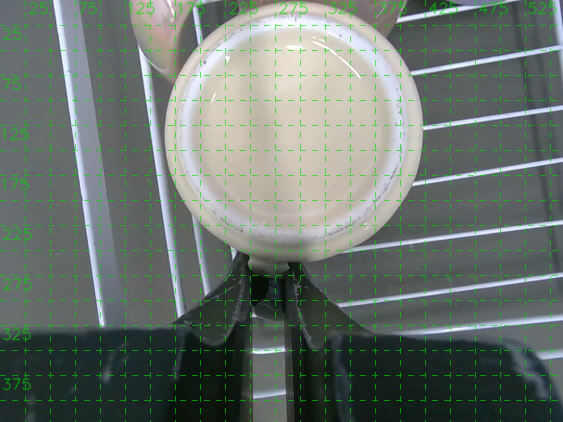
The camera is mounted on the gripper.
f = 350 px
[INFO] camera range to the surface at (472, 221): 20.3 cm
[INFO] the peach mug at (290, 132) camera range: 10.4 cm
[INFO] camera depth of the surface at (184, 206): 21.2 cm
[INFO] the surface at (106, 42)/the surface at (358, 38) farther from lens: the surface at (106, 42)
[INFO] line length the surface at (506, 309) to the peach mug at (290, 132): 18.2 cm
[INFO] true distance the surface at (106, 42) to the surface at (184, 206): 11.5 cm
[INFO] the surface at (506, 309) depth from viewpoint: 20.2 cm
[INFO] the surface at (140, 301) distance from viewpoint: 21.4 cm
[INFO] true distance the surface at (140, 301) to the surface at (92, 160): 9.3 cm
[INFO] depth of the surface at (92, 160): 21.5 cm
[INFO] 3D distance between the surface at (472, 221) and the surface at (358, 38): 14.7 cm
